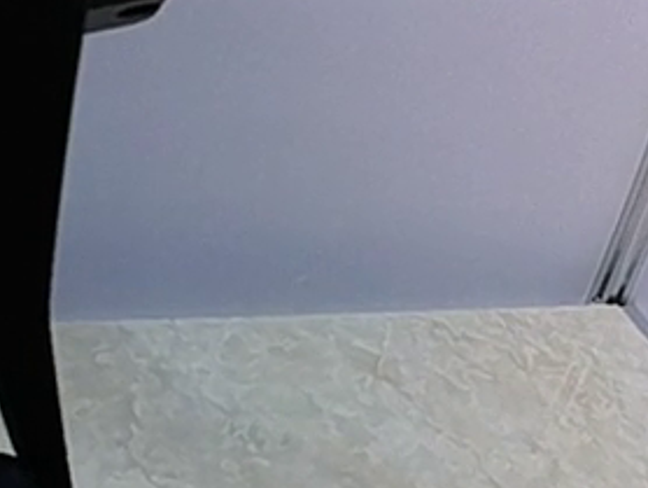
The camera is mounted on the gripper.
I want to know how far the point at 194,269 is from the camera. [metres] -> approximately 0.664m
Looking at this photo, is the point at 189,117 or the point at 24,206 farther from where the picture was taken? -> the point at 189,117
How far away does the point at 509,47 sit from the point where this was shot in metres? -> approximately 0.640m
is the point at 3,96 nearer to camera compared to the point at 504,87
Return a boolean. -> true
